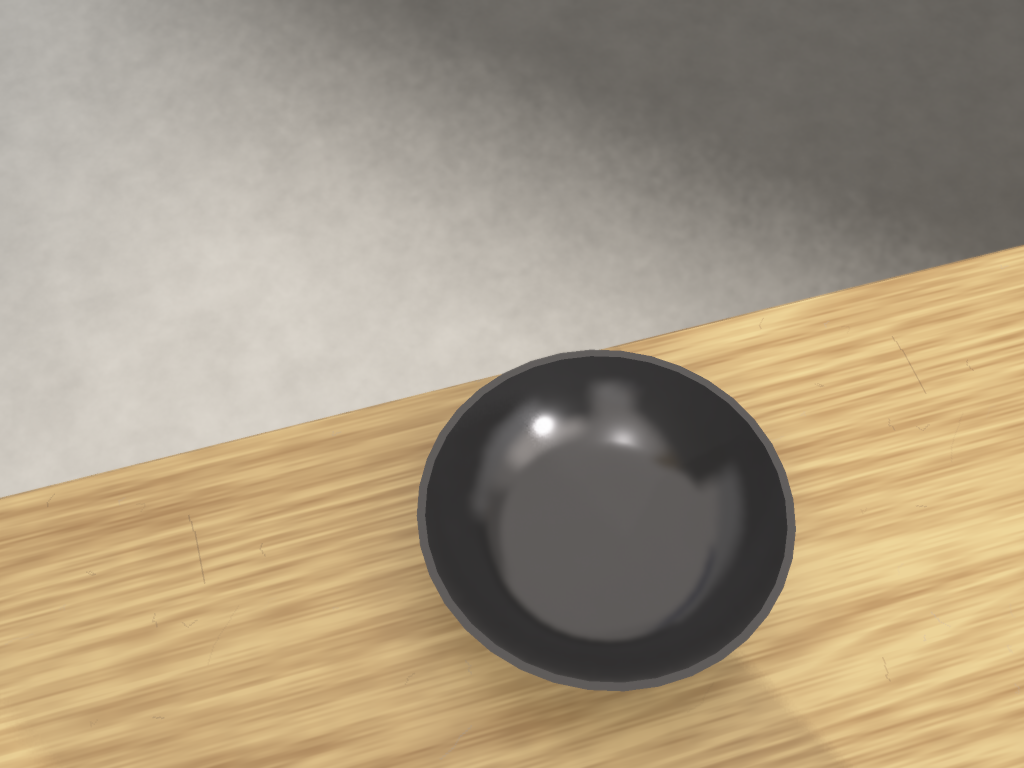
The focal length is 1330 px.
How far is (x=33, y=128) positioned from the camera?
1863 mm

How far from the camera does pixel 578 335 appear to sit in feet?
5.532

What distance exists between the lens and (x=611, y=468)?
0.521 meters

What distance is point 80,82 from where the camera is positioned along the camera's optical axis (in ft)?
6.266

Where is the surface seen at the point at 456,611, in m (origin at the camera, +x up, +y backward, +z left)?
(-0.078, -0.455, 0.019)

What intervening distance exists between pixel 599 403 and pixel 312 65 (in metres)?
1.522

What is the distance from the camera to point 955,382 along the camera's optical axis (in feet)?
1.797

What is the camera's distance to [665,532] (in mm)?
507

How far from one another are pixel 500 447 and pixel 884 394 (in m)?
0.162

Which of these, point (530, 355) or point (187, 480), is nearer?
point (187, 480)

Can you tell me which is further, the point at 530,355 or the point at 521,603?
the point at 530,355

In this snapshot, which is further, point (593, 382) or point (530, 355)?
point (530, 355)

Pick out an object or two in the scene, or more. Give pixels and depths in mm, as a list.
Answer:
- bowl [606,520]: 509 mm

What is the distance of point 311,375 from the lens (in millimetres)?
1652

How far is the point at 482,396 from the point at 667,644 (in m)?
0.113

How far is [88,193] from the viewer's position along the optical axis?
180.2cm

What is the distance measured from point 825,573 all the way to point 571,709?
0.111 meters

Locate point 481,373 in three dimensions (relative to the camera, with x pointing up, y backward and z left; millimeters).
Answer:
(13, -1655, 38)
